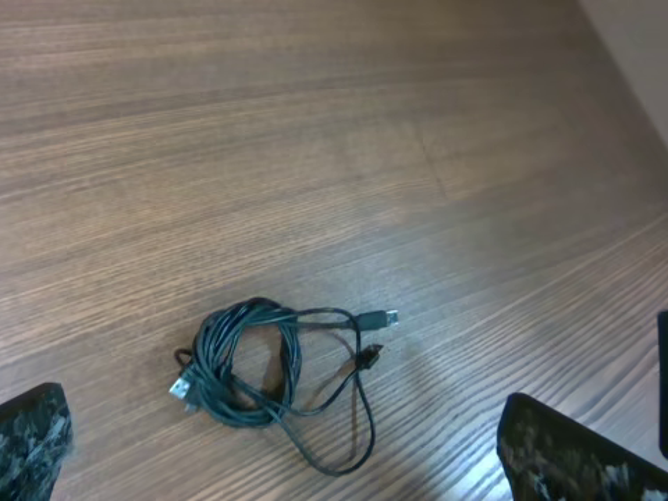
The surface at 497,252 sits 19.2 inches from the camera.
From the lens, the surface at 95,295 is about 11.5 inches away.
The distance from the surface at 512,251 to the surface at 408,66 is 9.3 inches.
